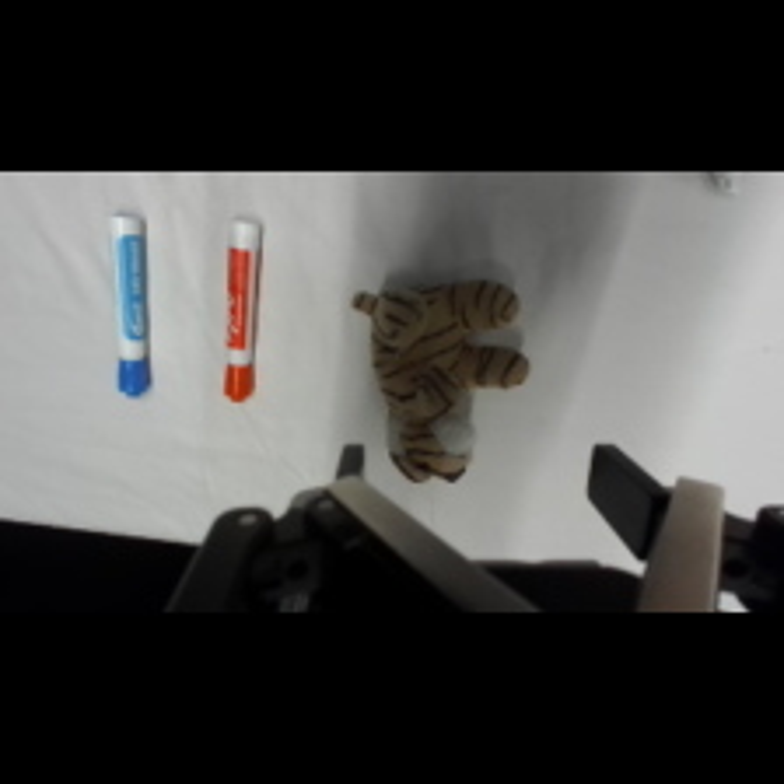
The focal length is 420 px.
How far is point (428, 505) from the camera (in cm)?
34.2
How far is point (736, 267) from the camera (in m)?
0.271
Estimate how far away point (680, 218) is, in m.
0.262
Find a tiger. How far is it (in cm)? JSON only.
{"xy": [439, 376], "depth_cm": 25.3}
